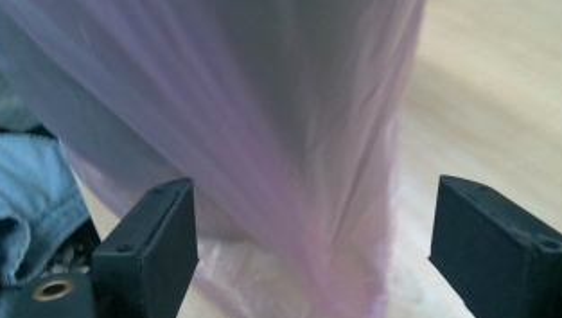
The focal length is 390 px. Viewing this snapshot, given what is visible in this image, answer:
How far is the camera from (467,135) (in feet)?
0.850

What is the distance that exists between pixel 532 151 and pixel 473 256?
0.202 meters

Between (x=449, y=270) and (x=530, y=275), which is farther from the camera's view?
(x=449, y=270)

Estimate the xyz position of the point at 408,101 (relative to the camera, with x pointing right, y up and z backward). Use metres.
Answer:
(0.093, 0.042, -0.286)

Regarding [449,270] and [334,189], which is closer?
[449,270]

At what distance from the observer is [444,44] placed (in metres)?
0.336

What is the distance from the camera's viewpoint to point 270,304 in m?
0.185

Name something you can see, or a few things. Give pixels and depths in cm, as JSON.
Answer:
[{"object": "bag", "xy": [304, 227], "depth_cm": 21.0}]

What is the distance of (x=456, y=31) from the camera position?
1.142 feet

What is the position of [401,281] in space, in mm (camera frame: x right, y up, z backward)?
(60, -61, -193)

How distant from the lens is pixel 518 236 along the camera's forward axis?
2.82 inches

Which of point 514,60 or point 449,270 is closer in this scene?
point 449,270

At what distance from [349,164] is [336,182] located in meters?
0.014

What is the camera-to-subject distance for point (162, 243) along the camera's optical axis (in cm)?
7.6

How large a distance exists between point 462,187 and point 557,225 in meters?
0.161

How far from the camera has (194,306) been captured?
18.7 cm

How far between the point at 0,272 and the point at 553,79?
0.397 meters

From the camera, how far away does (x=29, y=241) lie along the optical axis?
233mm
